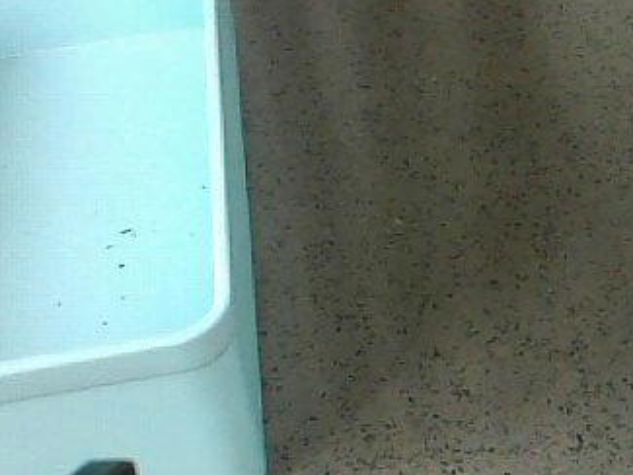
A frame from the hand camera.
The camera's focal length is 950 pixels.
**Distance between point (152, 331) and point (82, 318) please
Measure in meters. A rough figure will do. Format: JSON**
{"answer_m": 0.03}

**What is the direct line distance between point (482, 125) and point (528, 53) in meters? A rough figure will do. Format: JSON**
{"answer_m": 0.06}

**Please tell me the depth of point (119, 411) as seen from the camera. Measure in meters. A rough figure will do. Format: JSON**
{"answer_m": 0.27}

